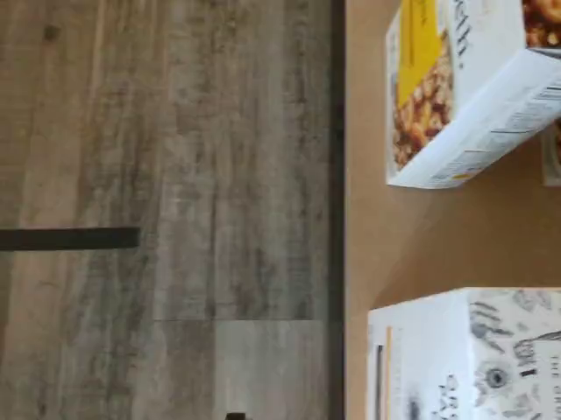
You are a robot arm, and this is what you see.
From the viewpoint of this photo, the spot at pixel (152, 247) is 46.1 cm away.
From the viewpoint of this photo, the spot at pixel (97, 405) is 42.8 cm away.
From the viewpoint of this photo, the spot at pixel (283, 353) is 45.1 cm away.
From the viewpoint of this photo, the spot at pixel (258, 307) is 45.8 cm away.
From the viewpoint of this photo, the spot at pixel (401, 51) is 38.1 cm away.
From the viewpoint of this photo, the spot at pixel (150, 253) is 46.0 cm away.
